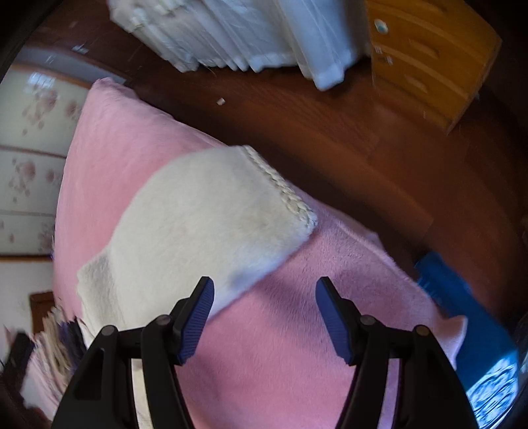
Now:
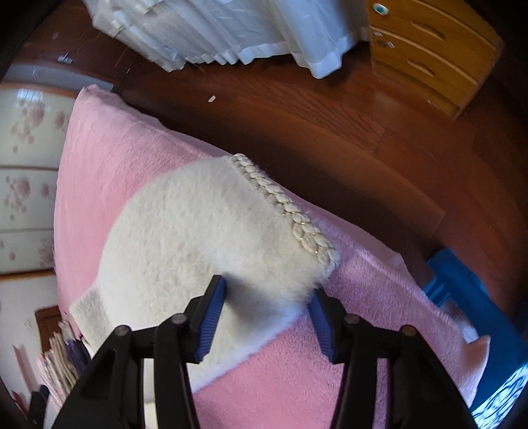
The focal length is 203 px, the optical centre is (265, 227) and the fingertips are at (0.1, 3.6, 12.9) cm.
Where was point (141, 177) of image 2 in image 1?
[165, 156]
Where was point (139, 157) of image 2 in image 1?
[164, 142]
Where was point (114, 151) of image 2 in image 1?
[139, 136]
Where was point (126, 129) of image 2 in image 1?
[150, 119]
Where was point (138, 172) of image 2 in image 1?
[163, 153]
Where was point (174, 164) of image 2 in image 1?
[194, 149]
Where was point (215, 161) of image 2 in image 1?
[228, 149]
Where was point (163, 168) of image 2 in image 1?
[185, 151]
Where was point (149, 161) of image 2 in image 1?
[173, 145]
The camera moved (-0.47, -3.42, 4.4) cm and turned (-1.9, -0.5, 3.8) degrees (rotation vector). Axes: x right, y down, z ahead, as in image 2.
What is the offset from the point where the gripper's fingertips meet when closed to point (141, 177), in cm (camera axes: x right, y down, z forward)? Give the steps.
Match in image 1: (165, 156)
Lens distortion: too large to triangulate
Depth ≈ 15.6 cm
Right of the camera ≈ -11.3 cm
Down from the camera ≈ -4.6 cm
From the fingertips = (right, down, depth) − fingertips = (-11.3, -4.6, 15.6) − (0.1, 3.6, 12.9) = (-11.4, -8.2, 2.7) cm
Between the fingers? no
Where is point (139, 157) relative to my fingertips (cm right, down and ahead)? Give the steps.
Match in image 1: (164, 142)
Lens distortion: too large to triangulate
Depth ≈ 16.5 cm
Right of the camera ≈ -12.5 cm
Down from the camera ≈ -6.9 cm
From the fingertips = (right, down, depth) − fingertips = (-12.5, -6.9, 16.5) − (0.1, 3.6, 12.9) = (-12.6, -10.5, 3.6) cm
Between the fingers? no
